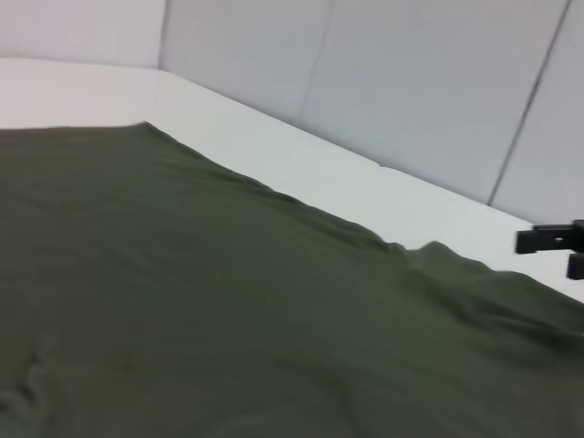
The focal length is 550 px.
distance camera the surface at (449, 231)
718 millimetres
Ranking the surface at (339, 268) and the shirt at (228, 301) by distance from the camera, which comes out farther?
the surface at (339, 268)
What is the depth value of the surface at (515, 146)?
862 millimetres
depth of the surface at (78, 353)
329 millimetres
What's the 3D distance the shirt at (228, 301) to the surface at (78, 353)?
122 millimetres
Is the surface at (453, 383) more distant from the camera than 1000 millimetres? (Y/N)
N
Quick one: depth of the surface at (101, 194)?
546 millimetres
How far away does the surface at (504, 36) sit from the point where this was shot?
841 millimetres
